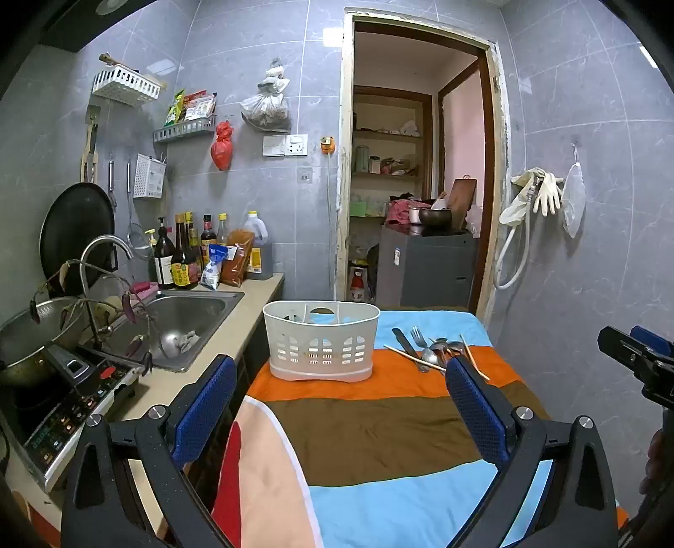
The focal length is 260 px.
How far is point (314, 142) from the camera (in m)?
0.874
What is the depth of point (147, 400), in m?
0.321
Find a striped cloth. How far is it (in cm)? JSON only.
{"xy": [379, 430], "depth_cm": 32.7}
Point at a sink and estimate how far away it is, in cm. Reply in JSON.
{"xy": [185, 321], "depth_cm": 78.1}
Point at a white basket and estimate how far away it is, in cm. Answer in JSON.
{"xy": [321, 344], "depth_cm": 39.9}
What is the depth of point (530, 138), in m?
0.802
